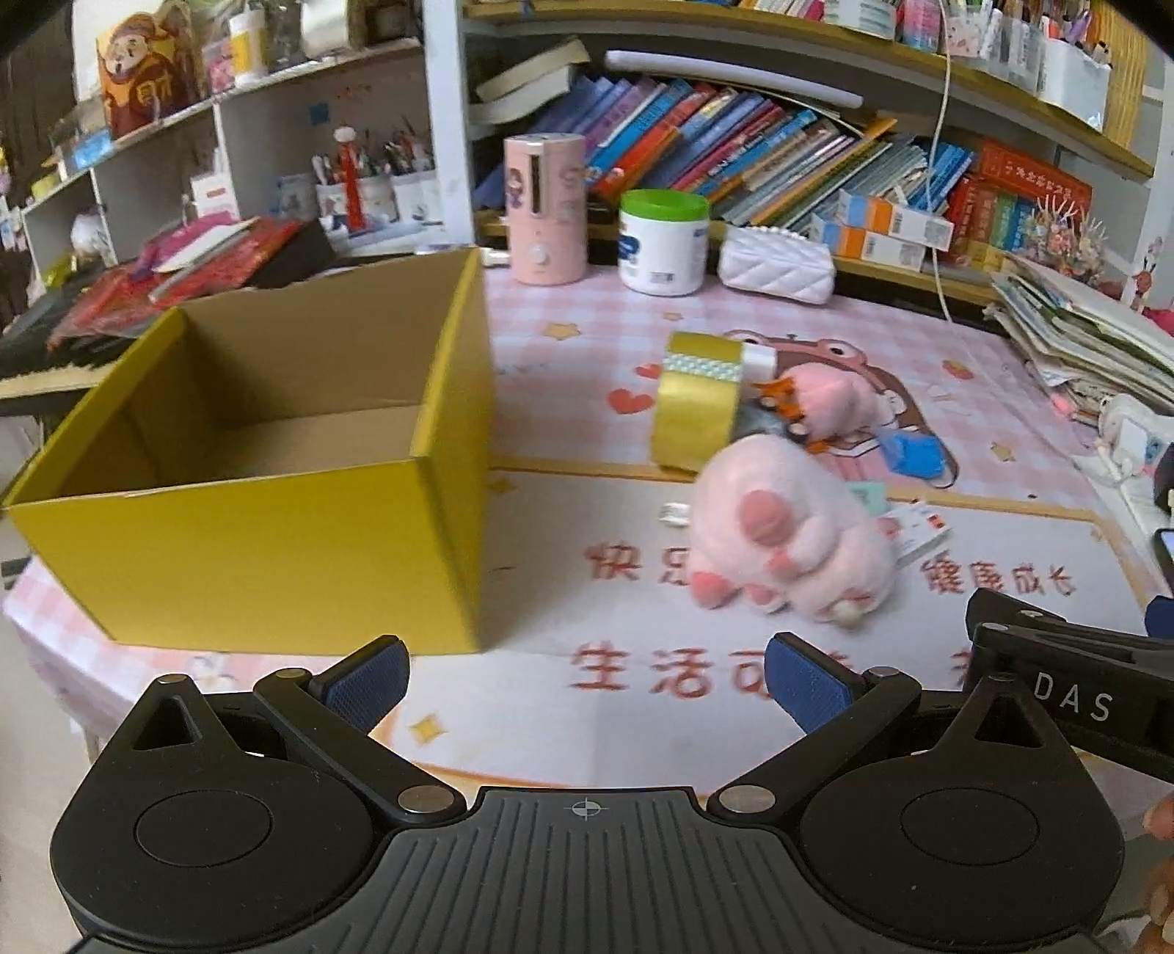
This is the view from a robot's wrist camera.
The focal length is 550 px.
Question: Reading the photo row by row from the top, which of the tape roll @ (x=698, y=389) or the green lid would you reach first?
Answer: The green lid.

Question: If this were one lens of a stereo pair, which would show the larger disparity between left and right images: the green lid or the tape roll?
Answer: The tape roll.

